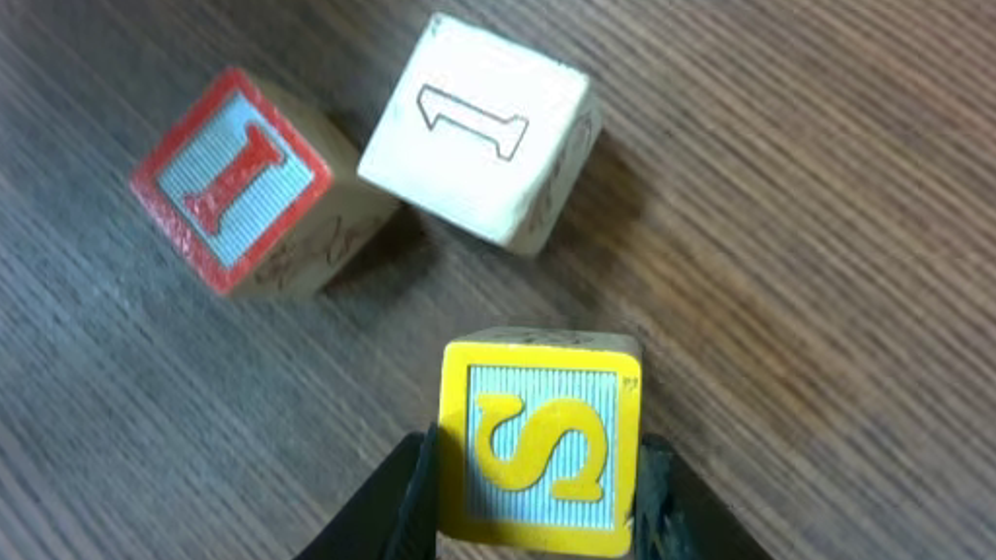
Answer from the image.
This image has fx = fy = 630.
left or right of the gripper, the cube near x=261, y=205?

left

How far forward must the end effector still travel before its fingertips come level with the cube near x=261, y=205, in millimetres? Digits only.

26

Tell the distance of the fingers tips to the yellow block. Report lengths in millimetres. Digits only.

9

how much up/down does the arm need to go, in the end effector's frame, to face the cube near x=261, y=205 straight on
Report lengths in millimetres.

up by 31

